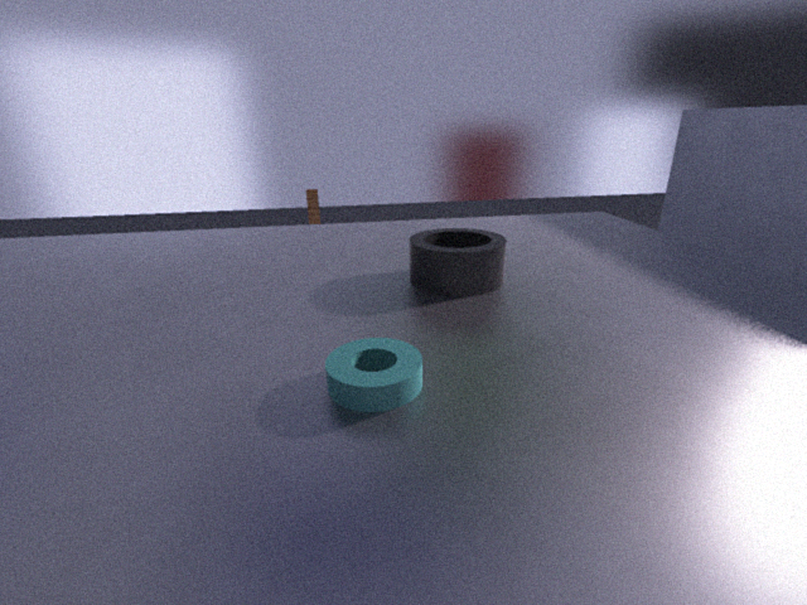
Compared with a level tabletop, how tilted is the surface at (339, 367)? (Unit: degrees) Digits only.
0
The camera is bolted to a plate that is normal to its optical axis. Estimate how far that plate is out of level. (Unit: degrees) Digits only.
67
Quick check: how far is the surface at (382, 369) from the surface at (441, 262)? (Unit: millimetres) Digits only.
164
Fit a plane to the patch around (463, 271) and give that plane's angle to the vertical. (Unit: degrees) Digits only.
0
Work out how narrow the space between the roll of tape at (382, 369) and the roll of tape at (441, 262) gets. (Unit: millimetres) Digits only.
143
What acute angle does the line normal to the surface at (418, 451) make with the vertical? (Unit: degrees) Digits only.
0
